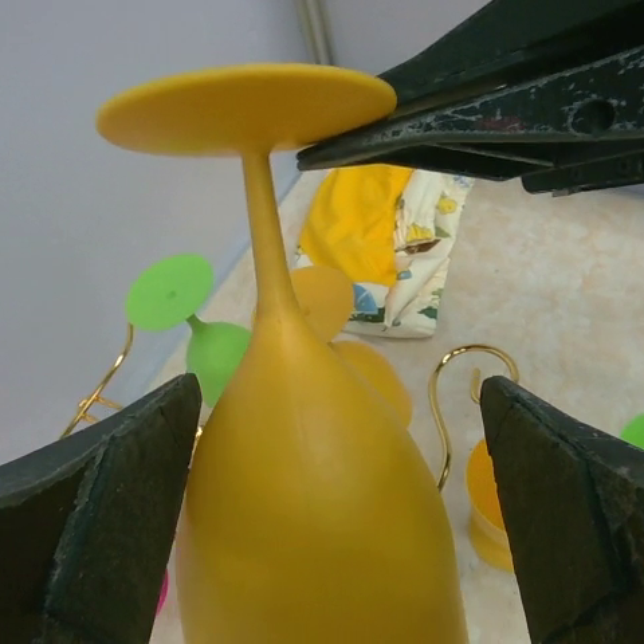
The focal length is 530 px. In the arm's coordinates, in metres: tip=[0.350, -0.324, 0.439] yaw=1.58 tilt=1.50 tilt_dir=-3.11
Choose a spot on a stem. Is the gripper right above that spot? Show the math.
Stem: pixel (275, 295)
Going straight down, the gripper lands at: (341, 390)
Offset right in the picture ≈ -0.010 m
Offset up in the picture ≈ 0.012 m
Picture right, in the arm's axes = (cos(yaw), sin(yaw)) = (cos(1.58), sin(1.58)) = (-0.009, 1.000)
Picture up, in the arm's axes = (-sin(yaw), cos(yaw)) = (-1.000, -0.009)
Move = offset right * picture right + offset up * picture up = -0.010 * (-0.009, 1.000) + 0.012 * (-1.000, -0.009) = (-0.012, -0.010) m
Goal = tip + move = (0.350, -0.324) + (-0.012, -0.010) = (0.338, -0.334) m
Distance to move = sqrt((-0.012)^2 + (-0.010)^2) = 0.016 m
Lined up (within 0.02 m)? 0.016 < 0.02, so yes
